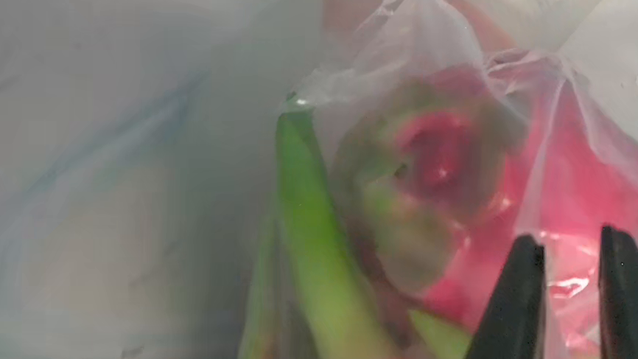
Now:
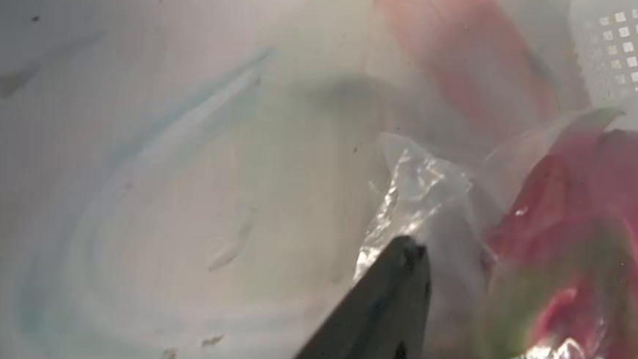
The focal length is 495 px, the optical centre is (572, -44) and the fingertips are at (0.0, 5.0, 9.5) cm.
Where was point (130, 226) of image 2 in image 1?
[43, 250]
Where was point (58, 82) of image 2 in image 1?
out of view
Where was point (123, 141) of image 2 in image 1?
[35, 175]
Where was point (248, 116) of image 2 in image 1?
[175, 142]
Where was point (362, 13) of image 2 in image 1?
[310, 36]
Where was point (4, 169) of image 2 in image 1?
out of view
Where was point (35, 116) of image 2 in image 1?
out of view
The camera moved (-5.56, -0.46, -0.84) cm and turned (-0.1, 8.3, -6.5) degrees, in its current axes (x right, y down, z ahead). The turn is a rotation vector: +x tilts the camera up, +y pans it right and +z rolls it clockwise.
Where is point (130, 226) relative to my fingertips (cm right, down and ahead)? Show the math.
Match in image 1: (43, 250)
Lens distortion: small
Corrected for the turn = (43, 250) rotated by (0.1, -8.3, 6.5) degrees = (-179, 230)
Parallax in x = -179 - 130 = -309 px
Pixels from centre = -179 - 572 = -751 px
Depth = (focal length * move right - pixels from centre * move ahead) / parallax = (495 * (-5.56) - (-751) * (-0.84)) / (-309) = (-2752.2 - 630.84) / (-309) = -3383.04 / (-309) = 10.9 cm
Right of the camera ~ -9.8 cm
Down from the camera ~ 5.5 cm
Offset = (right, down, depth) - fingertips = (-9.8, 5.5, 10.9) - (0.0, 5.0, 9.5) = (-9.8, 0.5, 1.4) cm
Would closing now pinch that exact spot? no
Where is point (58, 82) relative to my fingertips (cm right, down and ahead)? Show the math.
Match in image 1: out of view, so can't triangulate
Depth ~ 10.4 cm
Right of the camera ~ -10.8 cm
Down from the camera ~ 2.4 cm
Offset = (right, down, depth) - fingertips = (-10.8, 2.4, 10.4) - (0.0, 5.0, 9.5) = (-10.8, -2.6, 0.9) cm
Would closing now pinch that exact spot? no
